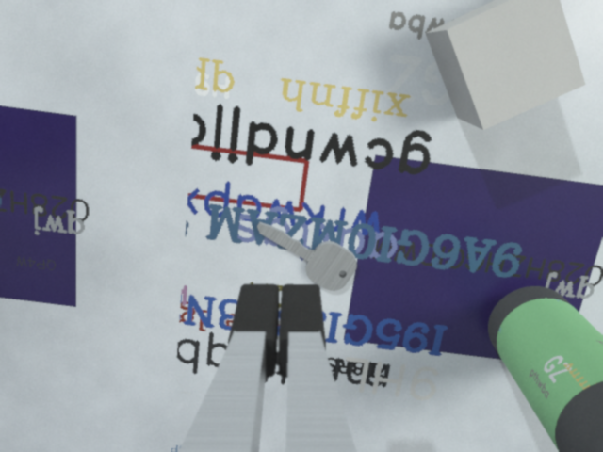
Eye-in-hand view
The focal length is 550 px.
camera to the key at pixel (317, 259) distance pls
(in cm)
~28.2 cm
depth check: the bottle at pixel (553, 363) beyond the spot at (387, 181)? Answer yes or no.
no
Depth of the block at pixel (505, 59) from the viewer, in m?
~0.214 m
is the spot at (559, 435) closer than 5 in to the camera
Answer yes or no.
no
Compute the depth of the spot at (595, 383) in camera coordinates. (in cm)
~20.8 cm
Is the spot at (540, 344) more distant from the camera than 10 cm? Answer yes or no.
yes
